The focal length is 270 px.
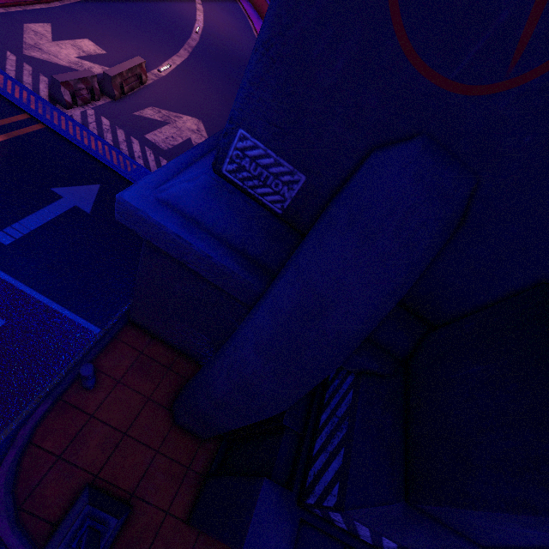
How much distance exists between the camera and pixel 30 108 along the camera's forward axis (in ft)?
27.4

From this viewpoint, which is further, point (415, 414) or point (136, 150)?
point (136, 150)

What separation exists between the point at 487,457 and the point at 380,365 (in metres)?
1.49

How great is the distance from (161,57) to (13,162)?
33.9ft

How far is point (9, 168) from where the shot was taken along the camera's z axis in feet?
23.4

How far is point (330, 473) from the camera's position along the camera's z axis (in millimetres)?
3322

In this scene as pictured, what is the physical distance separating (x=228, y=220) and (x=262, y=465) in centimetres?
360

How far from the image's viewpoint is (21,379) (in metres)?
5.10

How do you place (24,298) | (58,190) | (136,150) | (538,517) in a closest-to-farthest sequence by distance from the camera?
(538,517)
(24,298)
(58,190)
(136,150)

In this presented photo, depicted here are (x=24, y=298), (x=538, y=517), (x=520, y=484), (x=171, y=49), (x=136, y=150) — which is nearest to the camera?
(x=538, y=517)

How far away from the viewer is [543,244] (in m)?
2.70

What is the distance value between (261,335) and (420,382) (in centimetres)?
216

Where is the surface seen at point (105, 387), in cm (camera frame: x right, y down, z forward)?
(-337, 225, 546)

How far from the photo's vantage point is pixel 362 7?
2059 mm

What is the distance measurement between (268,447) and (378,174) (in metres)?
4.11

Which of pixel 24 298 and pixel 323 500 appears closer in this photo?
pixel 323 500

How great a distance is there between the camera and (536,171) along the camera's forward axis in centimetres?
235

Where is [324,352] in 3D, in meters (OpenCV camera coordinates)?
(0.54, 0.83, 2.94)

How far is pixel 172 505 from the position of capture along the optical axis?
5.00m

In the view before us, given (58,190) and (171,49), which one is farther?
(171,49)

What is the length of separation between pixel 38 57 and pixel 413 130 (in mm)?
13689

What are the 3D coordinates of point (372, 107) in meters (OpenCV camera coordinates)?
(0.87, -1.49, 2.45)

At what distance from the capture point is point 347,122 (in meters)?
2.58
